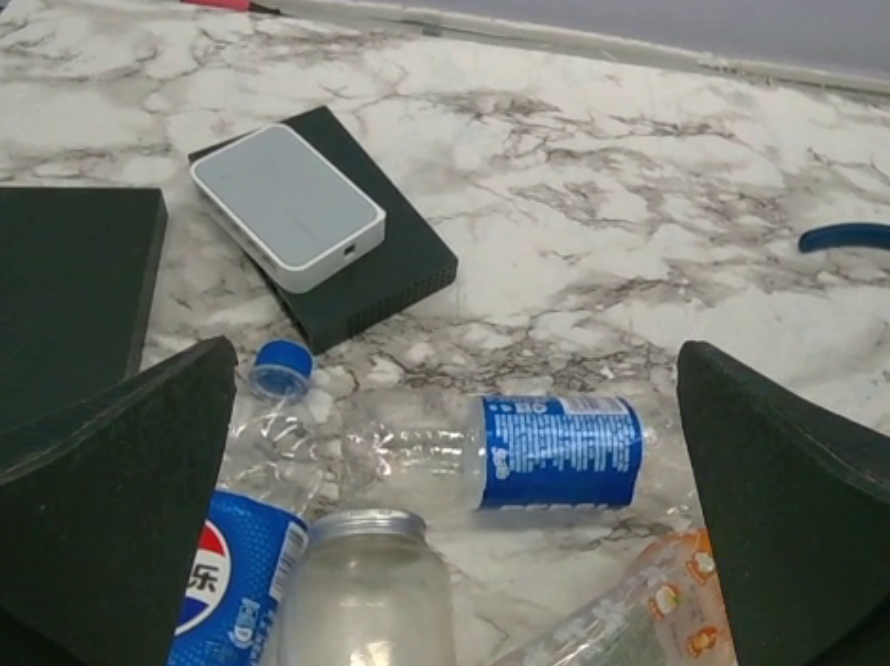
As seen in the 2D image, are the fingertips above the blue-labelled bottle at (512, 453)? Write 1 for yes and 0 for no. 1
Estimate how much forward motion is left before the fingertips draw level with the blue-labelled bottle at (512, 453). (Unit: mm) 72 millimeters
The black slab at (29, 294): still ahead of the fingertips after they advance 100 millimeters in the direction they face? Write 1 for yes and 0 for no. 1
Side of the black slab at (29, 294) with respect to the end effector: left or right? Left
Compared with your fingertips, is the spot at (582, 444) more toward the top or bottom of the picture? Bottom
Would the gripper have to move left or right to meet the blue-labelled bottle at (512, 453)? Right
